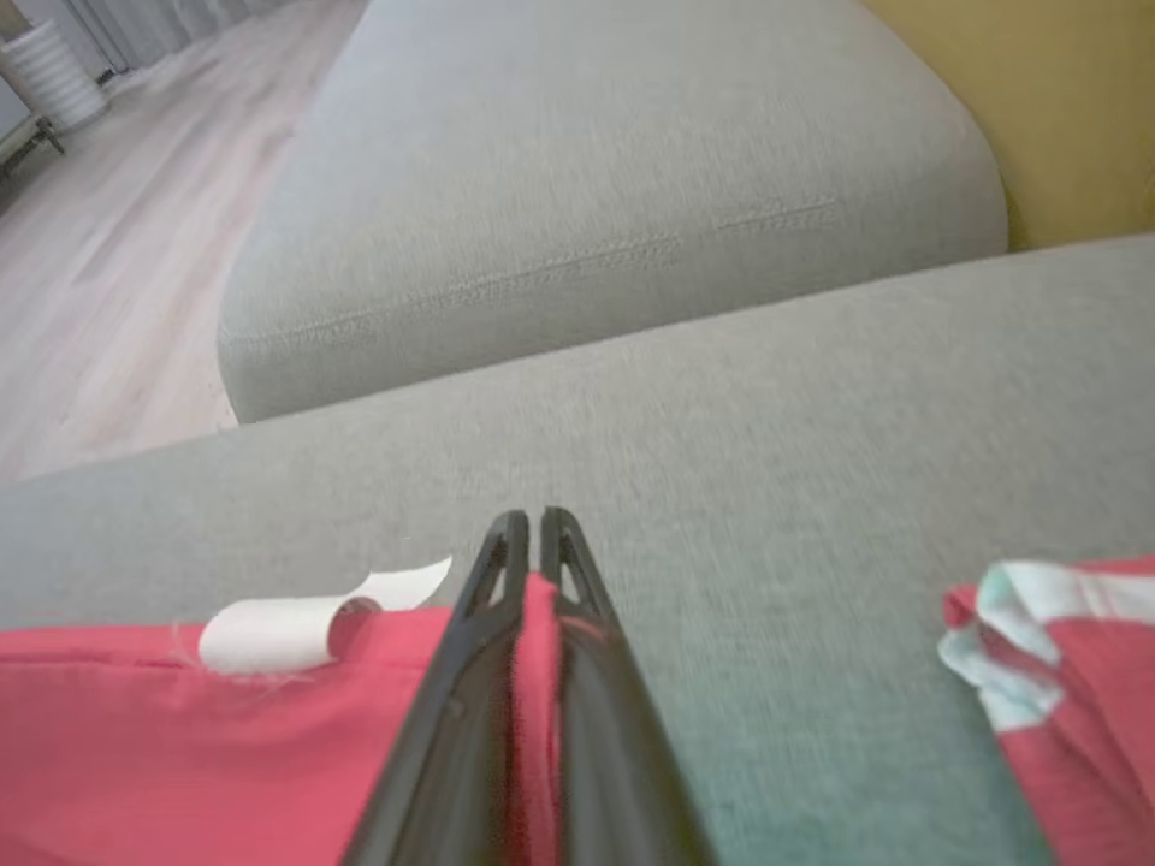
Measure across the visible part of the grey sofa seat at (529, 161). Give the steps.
Physical span ≈ 49.4 cm
Edges: (255, 223), (930, 71)
Span in the image = √((930 − 255)² + (223 − 71)²) = 692 px
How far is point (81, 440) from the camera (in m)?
1.02
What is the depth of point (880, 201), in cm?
33.2
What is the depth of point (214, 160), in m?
1.70
